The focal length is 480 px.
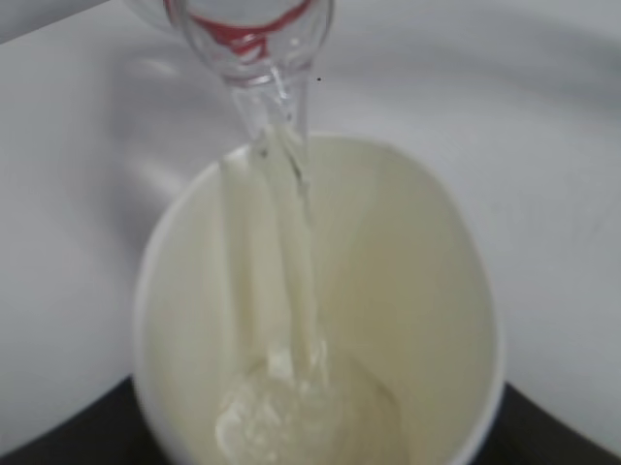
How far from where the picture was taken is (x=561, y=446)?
0.071 meters

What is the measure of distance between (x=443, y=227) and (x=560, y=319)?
6.0cm

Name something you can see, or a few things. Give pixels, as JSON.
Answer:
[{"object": "cup", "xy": [438, 290]}, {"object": "stream", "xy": [290, 242]}]

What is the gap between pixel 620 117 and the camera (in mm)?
297

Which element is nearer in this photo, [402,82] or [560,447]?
[560,447]

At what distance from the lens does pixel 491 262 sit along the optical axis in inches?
8.62

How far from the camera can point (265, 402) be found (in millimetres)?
140

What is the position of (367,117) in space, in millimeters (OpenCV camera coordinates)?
(35, -61, 296)

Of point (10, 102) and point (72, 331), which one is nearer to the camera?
point (72, 331)

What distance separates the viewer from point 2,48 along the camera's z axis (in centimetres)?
34.9

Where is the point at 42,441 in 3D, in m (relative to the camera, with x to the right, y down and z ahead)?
(-0.039, 0.033, 0.070)

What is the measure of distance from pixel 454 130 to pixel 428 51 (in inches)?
3.71

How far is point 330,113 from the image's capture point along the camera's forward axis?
297 mm

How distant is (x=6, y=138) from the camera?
0.279 metres

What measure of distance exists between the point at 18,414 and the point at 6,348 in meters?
0.030

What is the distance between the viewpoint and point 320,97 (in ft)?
1.016

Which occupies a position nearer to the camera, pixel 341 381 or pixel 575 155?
pixel 341 381

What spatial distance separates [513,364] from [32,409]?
178 mm
